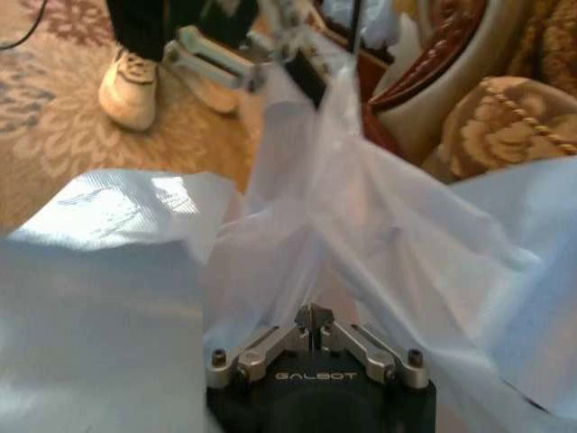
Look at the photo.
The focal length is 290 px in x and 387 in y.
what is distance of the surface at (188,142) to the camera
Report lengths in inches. Around 27.8 inches.
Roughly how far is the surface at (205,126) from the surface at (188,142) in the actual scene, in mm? Around 82 millimetres.
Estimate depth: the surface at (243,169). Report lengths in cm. Around 75.8 centimetres.
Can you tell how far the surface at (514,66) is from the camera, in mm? Around 697 millimetres.
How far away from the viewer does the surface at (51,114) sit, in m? Around 0.551 metres.
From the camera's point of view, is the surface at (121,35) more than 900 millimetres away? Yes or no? No.
